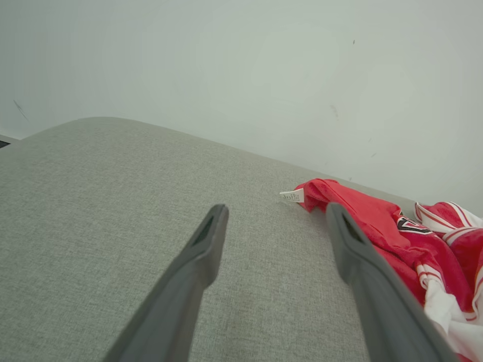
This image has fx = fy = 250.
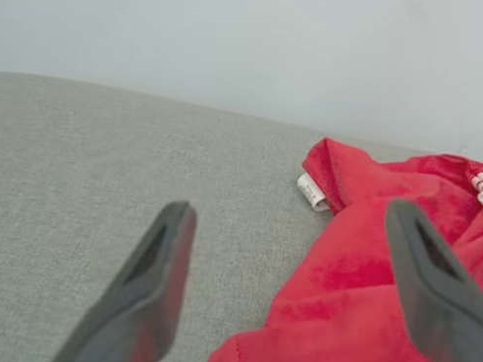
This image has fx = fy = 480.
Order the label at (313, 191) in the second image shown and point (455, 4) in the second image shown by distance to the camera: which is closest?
the label at (313, 191) in the second image shown
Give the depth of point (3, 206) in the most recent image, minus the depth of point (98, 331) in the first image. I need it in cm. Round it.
12 cm
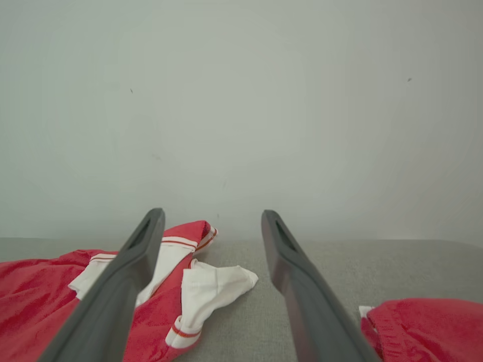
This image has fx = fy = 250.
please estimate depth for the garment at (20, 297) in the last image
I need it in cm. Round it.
approximately 26 cm
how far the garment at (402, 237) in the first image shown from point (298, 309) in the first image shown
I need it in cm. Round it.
approximately 15 cm
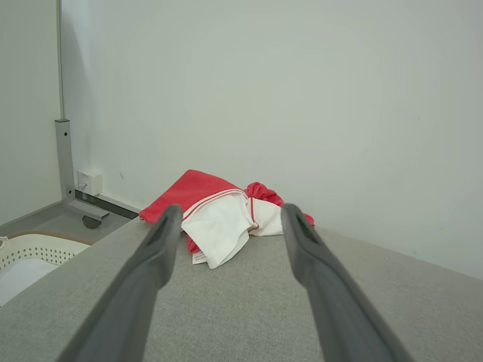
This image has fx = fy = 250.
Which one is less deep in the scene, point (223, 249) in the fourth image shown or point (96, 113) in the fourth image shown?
point (223, 249) in the fourth image shown
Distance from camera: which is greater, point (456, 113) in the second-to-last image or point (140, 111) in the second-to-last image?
point (140, 111) in the second-to-last image
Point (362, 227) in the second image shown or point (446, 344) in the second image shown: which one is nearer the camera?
point (446, 344) in the second image shown
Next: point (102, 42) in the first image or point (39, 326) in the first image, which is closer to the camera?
point (39, 326) in the first image
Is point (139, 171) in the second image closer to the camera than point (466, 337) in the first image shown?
no
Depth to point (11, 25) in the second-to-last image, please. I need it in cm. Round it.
approximately 45 cm
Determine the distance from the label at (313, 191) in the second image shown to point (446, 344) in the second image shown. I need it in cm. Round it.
approximately 23 cm
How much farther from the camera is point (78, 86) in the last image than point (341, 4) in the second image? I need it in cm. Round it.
24 cm
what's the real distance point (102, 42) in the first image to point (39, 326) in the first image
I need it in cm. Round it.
approximately 65 cm
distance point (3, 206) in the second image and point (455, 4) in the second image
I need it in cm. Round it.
approximately 53 cm
